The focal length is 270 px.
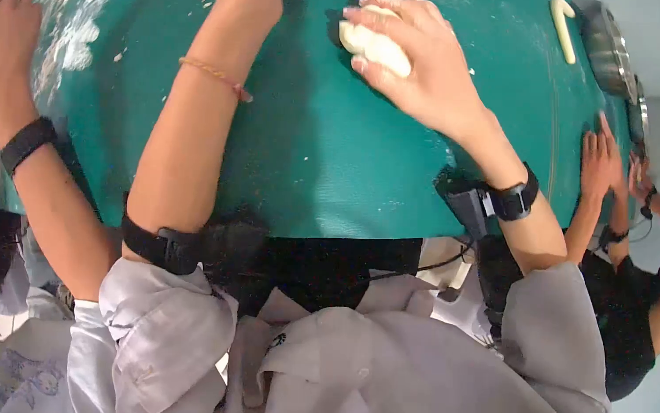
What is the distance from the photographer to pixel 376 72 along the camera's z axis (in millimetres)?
198

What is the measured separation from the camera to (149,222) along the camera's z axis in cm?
15.3

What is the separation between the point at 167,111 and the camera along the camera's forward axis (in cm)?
14.7

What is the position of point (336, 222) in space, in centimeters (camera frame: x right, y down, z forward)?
(0.7, 1.5, 26.2)

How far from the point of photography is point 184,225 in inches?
6.89

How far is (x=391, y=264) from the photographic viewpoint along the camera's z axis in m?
0.41

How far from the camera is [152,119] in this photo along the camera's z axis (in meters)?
0.15

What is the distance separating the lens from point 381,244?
407 millimetres

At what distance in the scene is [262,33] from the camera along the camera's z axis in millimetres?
166

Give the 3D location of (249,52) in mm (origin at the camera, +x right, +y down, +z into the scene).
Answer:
(-57, -110, 165)

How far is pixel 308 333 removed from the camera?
0.827 feet
